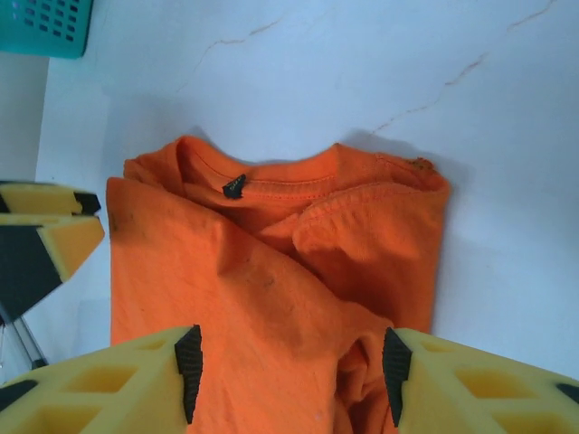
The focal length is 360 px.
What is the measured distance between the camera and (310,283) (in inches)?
5.80

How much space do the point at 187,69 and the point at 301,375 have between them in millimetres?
243

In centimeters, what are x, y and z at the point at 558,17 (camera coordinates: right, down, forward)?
(9.6, -7.1, 12.5)

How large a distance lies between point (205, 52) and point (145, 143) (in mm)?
104

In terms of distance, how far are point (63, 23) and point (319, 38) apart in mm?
348

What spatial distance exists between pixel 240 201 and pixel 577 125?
15.8cm

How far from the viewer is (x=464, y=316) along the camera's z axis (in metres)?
0.142

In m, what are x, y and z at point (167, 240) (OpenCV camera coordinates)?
(-0.078, 0.015, 0.231)

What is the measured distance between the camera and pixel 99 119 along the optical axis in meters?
0.390

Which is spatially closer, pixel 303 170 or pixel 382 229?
pixel 382 229

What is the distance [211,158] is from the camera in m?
0.245

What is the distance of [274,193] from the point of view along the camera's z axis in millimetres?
197

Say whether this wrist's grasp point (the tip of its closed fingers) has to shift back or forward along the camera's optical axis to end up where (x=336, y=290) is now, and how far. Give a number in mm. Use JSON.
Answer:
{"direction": "forward", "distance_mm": 64}

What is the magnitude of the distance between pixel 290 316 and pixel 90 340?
1.124 feet

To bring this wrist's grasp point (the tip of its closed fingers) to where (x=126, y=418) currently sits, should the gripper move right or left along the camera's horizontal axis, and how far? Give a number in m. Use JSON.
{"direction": "left", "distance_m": 0.026}

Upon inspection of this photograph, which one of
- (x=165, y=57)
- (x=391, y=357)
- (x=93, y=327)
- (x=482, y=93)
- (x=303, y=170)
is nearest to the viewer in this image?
(x=391, y=357)

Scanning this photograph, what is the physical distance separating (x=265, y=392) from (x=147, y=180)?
0.176 meters

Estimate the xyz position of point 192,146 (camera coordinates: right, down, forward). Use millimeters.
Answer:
(-69, -50, 255)

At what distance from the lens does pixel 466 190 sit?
143 millimetres

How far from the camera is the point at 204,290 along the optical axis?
217mm

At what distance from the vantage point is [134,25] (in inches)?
13.42

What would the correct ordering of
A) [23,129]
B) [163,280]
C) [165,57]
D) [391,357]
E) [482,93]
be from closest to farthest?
[391,357]
[482,93]
[163,280]
[165,57]
[23,129]

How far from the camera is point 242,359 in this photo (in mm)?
171

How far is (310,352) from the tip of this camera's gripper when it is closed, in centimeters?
3.7

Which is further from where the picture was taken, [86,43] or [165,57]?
[86,43]

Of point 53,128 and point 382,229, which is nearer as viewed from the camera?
point 382,229

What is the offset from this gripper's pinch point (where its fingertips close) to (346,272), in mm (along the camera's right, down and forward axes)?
(24, -9, 62)
